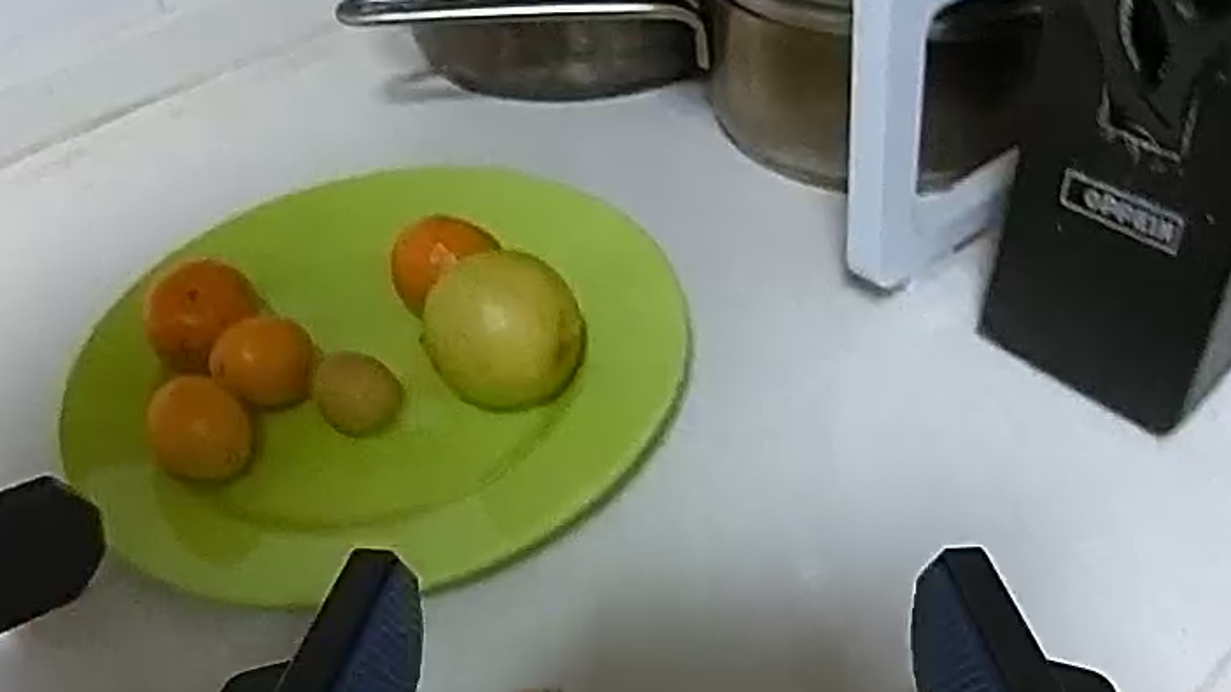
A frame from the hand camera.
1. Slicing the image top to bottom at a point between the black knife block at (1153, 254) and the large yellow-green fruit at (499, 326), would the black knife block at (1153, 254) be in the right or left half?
Right.
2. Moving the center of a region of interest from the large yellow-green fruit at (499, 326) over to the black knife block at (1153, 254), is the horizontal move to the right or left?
Right.
